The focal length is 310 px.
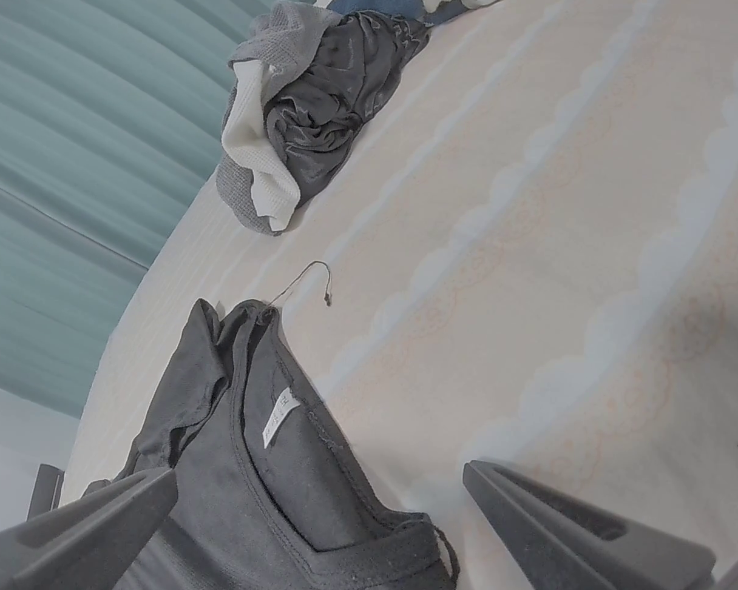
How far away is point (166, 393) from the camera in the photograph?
0.834 ft

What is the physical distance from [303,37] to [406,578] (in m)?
0.37

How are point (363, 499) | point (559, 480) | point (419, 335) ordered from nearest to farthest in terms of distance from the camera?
point (559, 480) → point (363, 499) → point (419, 335)

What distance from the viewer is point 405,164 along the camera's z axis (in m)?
0.21

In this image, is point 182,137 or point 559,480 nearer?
point 559,480

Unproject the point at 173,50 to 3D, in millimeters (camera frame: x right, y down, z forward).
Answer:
(-786, -1084, 993)

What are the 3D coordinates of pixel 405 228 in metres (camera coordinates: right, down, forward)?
(0.021, -0.036, 0.175)

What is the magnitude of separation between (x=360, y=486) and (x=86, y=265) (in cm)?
193.5

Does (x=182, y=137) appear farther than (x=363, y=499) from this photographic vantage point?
Yes

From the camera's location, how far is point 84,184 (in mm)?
1097

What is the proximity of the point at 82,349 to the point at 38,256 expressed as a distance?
714mm

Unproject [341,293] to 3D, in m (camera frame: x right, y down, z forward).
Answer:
(-0.016, -0.001, 0.184)

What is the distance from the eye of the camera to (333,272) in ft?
0.65

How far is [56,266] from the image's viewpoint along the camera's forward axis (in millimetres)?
1203

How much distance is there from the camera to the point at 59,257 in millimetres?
1191

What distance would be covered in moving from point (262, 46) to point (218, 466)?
1.092ft

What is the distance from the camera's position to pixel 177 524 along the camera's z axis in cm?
16.8

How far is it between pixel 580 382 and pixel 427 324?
6.4 cm

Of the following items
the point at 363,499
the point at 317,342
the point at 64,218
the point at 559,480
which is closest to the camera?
the point at 559,480

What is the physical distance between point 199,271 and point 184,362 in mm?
225

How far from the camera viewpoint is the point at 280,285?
237 millimetres

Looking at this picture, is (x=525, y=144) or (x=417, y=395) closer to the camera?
(x=417, y=395)

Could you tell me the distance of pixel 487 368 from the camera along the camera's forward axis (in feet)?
0.36
